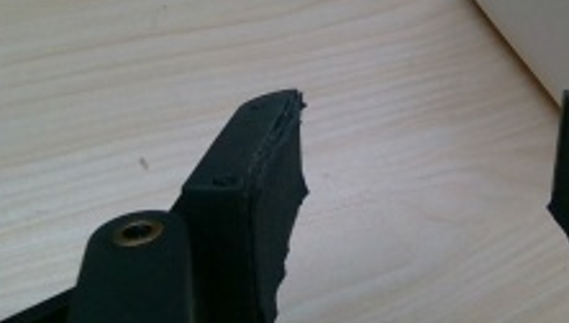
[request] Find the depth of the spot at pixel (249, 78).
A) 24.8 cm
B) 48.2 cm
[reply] A)
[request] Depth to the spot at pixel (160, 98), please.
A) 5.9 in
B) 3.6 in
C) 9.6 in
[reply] C)
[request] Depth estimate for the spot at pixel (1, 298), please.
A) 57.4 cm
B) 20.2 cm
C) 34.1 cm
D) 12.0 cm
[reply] B)
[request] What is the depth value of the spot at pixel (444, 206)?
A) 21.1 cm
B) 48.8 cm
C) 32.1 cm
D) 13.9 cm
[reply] A)
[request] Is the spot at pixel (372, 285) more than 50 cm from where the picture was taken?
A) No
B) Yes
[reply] A)
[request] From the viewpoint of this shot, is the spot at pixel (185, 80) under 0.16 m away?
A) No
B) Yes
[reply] A)
